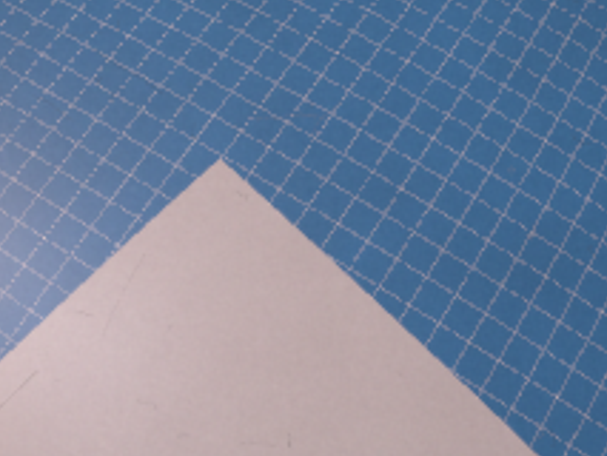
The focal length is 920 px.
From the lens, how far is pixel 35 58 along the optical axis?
0.909 feet

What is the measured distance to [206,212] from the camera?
0.26 meters

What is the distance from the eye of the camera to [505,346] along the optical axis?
0.818 ft

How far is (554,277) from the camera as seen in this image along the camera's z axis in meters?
0.26

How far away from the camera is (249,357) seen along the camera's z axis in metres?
0.24

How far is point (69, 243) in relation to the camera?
255 millimetres

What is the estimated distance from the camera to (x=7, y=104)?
0.27 metres

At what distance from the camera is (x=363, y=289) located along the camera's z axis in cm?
25.4
